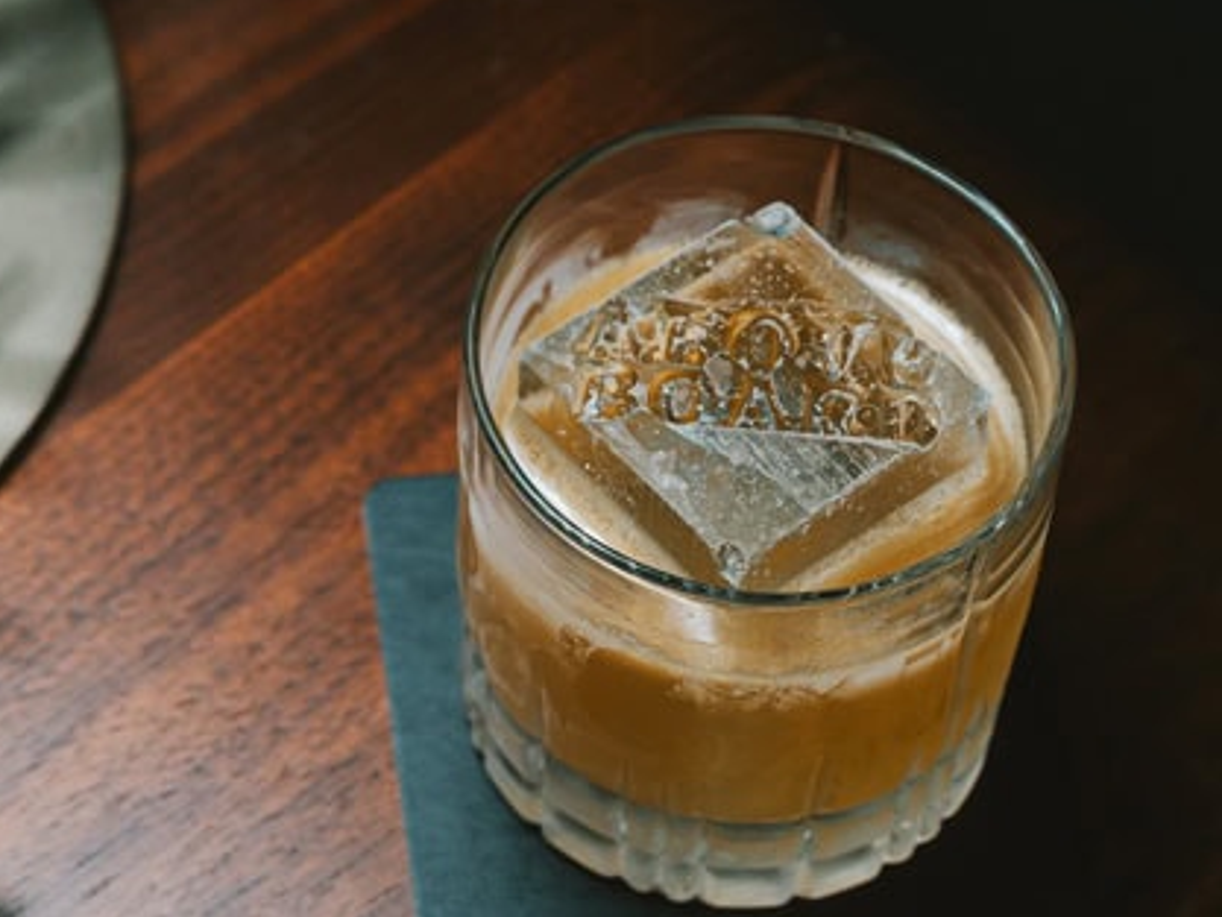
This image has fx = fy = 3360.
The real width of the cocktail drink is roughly 3.3in.
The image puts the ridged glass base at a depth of 19.7in.
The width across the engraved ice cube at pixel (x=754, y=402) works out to 2.2in.
